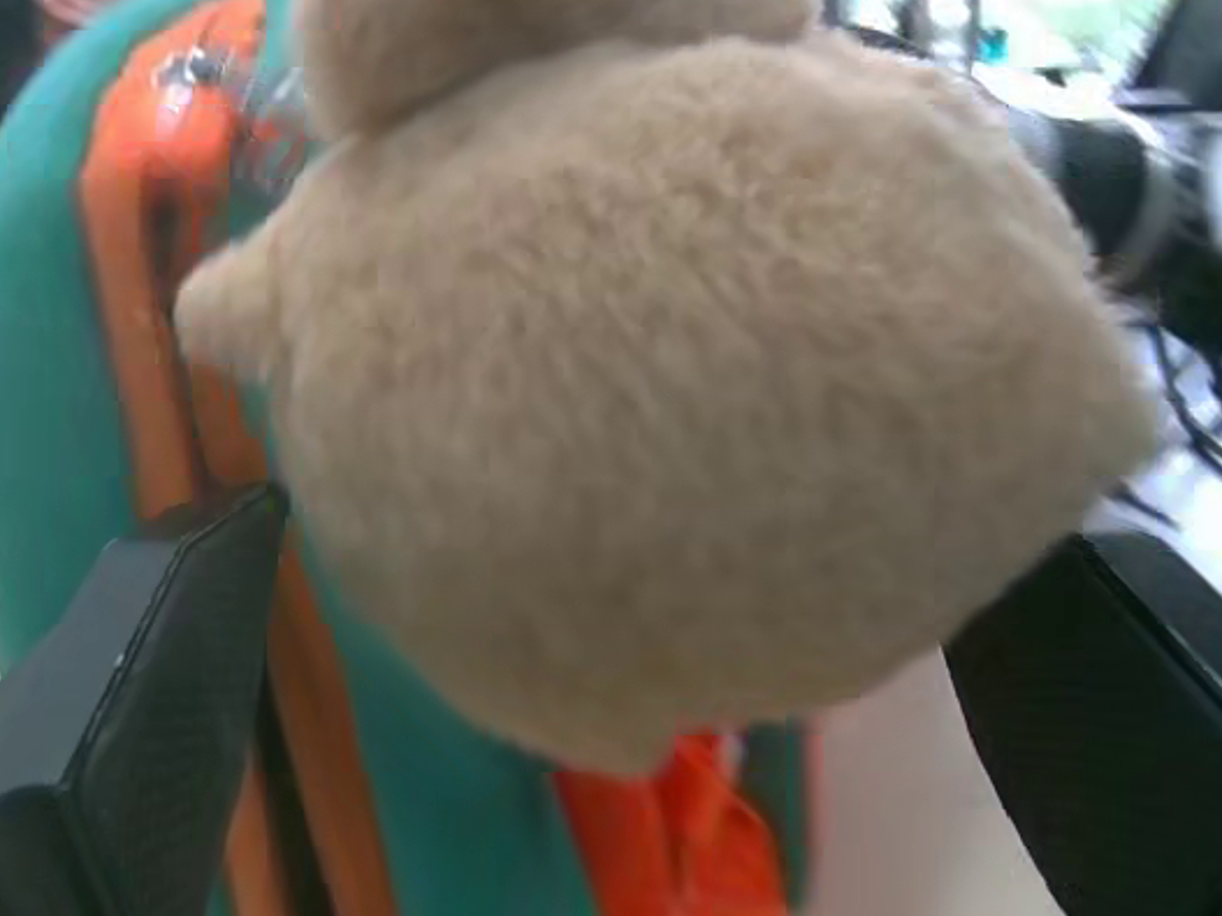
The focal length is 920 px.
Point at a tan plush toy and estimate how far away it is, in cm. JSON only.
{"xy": [682, 344], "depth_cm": 6.7}
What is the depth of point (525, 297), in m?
0.07
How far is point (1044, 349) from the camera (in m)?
0.07
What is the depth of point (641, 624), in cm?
7.0
